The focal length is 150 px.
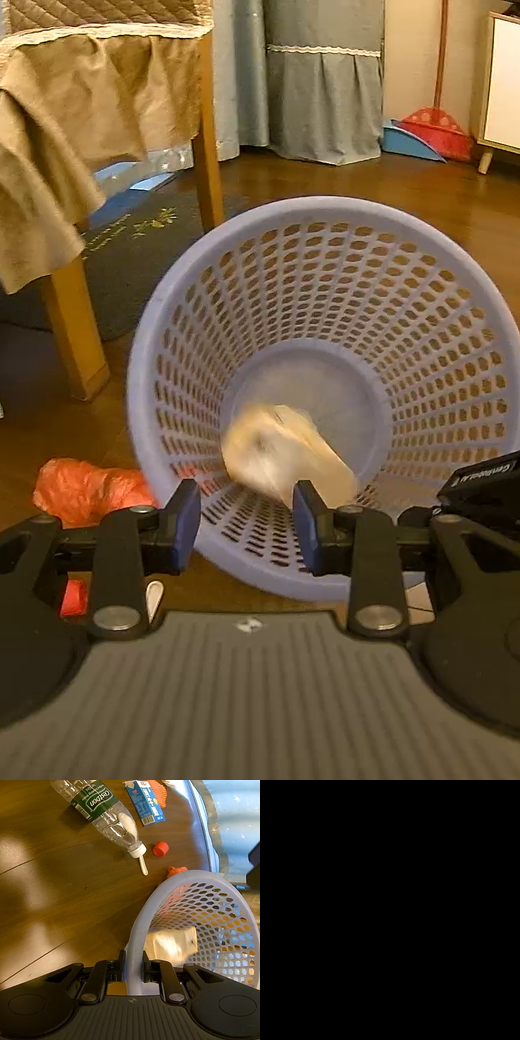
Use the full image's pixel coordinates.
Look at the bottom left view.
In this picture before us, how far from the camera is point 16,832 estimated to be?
146 millimetres

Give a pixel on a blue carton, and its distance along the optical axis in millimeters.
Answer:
(146, 806), 277 millimeters

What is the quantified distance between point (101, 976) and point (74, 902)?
176 millimetres

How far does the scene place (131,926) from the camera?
0.311 metres

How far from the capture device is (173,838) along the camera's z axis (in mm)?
407

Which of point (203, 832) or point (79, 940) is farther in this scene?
point (203, 832)

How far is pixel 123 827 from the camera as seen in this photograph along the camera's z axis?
0.708 feet

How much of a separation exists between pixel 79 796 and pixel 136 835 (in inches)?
4.77

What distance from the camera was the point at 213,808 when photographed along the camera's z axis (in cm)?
48.9

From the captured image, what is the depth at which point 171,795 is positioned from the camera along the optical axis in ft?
1.302

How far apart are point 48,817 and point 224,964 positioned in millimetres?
377

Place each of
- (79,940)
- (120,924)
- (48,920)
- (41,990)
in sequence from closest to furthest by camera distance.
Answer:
1. (41,990)
2. (48,920)
3. (79,940)
4. (120,924)

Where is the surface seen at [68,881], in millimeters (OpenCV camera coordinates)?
(-95, -44, 214)

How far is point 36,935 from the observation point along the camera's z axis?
185mm

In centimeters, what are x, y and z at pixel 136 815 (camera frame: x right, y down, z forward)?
(1.5, -22.4, 30.0)

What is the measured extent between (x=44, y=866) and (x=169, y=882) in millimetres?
173

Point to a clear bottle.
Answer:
[102,814]

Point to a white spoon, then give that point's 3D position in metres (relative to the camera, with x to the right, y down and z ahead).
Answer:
[143,865], at (0.029, -0.098, 0.318)

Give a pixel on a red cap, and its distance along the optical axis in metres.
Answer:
[160, 849], 0.325 metres

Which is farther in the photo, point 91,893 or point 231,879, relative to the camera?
point 231,879

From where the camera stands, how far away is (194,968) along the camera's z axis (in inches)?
3.06
